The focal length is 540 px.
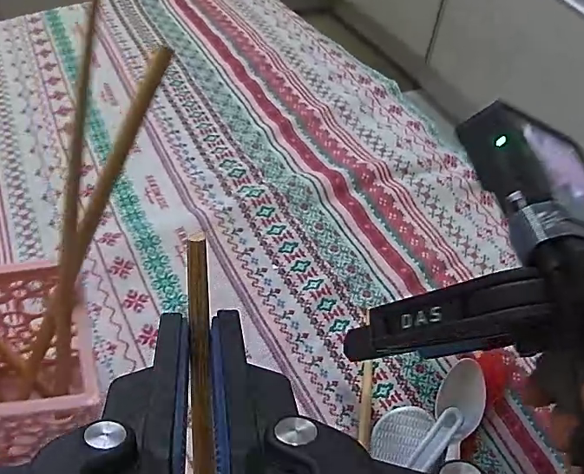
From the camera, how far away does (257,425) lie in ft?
0.28

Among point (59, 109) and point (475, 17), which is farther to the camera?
point (475, 17)

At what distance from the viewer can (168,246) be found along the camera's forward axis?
375 mm

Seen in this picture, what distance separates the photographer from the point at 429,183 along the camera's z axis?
45.6 centimetres

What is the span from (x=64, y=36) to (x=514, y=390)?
575mm

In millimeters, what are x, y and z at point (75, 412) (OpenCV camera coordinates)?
(-86, 74, 199)

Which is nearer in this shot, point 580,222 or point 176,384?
point 176,384

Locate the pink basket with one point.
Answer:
[9, 346]

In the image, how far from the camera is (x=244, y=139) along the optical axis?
1.545 ft

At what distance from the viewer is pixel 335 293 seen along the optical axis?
37.6cm

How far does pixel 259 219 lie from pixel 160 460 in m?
0.33

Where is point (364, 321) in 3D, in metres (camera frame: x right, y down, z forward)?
(0.051, 0.059, 0.365)

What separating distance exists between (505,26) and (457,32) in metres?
0.13

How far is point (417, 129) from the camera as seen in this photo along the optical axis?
51.5 centimetres

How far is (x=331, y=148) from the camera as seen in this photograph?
0.48 m

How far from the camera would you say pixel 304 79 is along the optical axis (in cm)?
54.6

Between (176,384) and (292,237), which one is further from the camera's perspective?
(292,237)

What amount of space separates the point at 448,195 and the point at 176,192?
0.23m
